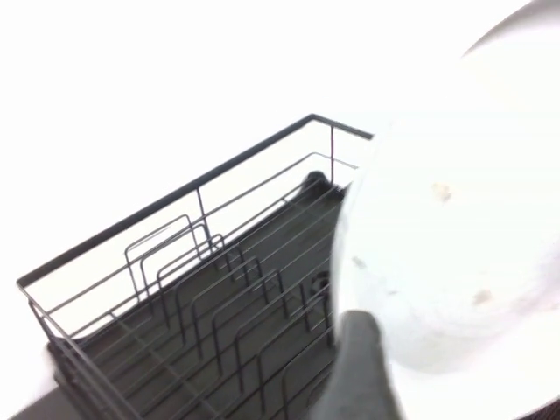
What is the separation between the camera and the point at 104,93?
0.515m

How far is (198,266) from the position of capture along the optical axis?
688 mm

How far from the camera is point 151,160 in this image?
0.582 metres

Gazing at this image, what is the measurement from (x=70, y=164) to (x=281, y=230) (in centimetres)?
31.3

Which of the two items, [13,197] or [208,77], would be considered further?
[208,77]

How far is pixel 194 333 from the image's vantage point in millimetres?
597

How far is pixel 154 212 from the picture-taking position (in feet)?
1.985

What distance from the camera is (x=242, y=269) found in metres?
0.676

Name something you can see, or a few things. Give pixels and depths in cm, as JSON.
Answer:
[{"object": "rack", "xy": [200, 298], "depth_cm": 64.3}]

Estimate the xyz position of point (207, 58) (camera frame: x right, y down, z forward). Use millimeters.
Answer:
(-77, -178, 591)

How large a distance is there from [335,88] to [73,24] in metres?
0.405

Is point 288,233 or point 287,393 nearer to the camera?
point 287,393

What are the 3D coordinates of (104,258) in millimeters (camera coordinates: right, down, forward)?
(-189, 45, 583)

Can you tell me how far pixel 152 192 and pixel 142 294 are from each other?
0.134 m

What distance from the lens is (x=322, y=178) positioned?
0.821m

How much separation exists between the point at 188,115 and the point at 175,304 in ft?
0.737

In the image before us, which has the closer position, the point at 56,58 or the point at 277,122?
the point at 56,58

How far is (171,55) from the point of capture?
55.5cm
